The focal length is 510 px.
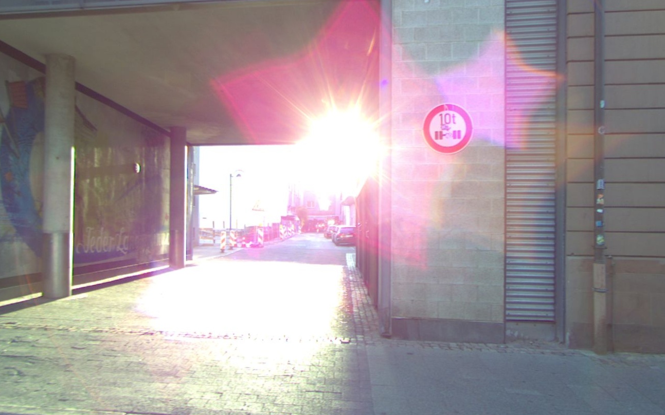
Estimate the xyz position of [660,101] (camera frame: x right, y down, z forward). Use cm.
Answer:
(365, -114, 626)

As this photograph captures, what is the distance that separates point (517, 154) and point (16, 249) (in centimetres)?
802

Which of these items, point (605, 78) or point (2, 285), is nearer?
point (605, 78)

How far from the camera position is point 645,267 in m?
6.15

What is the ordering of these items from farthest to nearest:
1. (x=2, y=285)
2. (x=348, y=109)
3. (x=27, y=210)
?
1. (x=348, y=109)
2. (x=27, y=210)
3. (x=2, y=285)

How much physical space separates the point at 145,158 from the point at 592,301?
1169 centimetres

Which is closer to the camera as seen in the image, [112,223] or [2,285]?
[2,285]

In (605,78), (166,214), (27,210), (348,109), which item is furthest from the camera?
(166,214)

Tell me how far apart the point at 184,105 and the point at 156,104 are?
29.0 inches

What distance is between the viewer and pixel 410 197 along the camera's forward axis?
20.8 ft

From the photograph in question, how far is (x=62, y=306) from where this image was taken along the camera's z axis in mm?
7543

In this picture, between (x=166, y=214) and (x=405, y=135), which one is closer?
(x=405, y=135)

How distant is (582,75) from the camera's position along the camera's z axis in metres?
6.29

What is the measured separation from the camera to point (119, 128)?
12.4 m

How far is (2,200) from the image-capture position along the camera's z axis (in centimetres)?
795

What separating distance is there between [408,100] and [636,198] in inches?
108

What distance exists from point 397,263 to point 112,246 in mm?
8416

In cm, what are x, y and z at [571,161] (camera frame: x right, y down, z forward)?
(272, -51, 626)

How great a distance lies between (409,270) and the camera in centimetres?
631

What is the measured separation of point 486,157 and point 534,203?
2.70ft

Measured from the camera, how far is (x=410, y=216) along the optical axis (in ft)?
20.7

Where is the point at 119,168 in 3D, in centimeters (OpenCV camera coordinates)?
(-541, -96, 1240)

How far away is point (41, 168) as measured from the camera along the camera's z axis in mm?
8922
